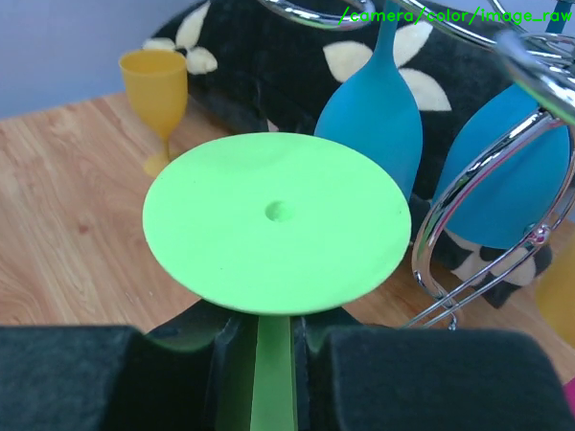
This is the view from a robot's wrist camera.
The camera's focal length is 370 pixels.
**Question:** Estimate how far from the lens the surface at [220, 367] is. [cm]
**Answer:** 6

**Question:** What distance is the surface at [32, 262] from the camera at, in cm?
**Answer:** 44

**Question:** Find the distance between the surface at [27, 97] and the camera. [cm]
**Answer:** 71

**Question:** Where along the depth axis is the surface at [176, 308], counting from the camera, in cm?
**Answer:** 41

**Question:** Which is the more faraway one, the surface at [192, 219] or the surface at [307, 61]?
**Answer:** surface at [307, 61]

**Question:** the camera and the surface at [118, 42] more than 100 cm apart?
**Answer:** No

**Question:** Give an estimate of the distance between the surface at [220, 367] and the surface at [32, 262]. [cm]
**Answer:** 47

